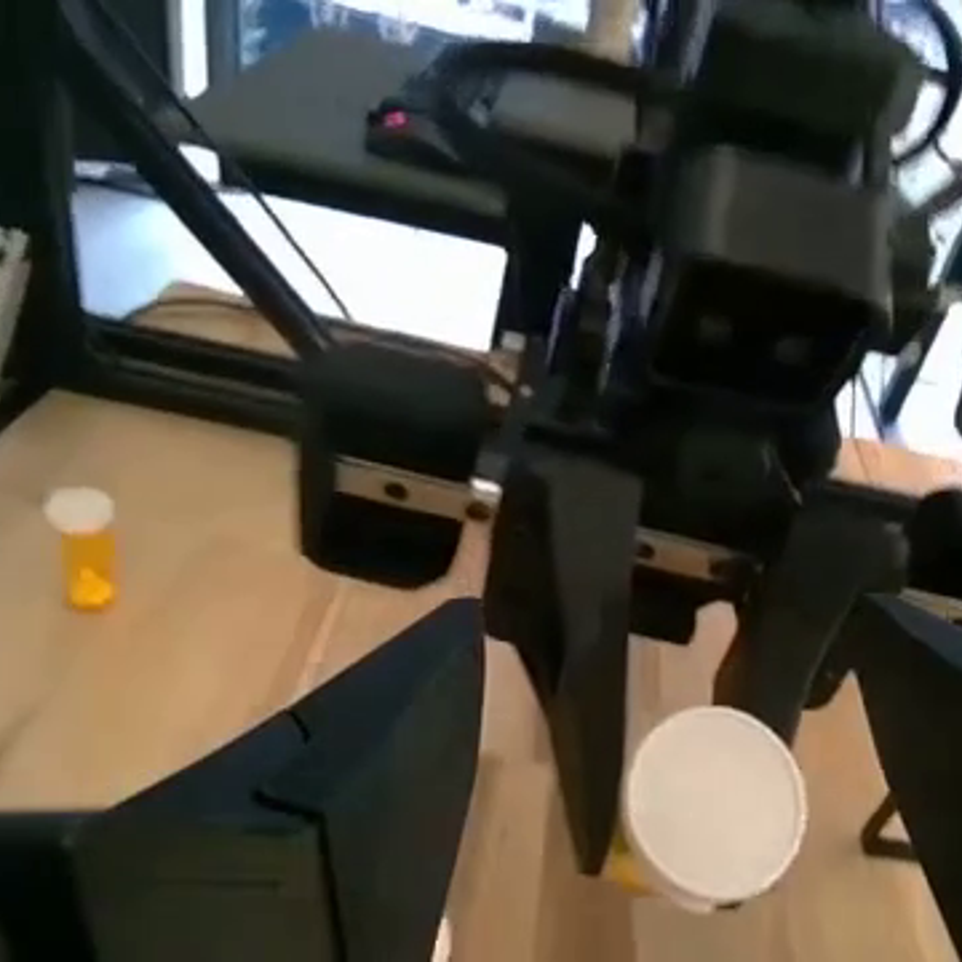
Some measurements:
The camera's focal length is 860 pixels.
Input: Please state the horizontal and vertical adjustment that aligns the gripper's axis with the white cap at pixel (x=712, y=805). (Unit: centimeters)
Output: Right by 0.5cm, then down by 3.4cm.
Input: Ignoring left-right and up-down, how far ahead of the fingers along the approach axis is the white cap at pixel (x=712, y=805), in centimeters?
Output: About 0.7cm.
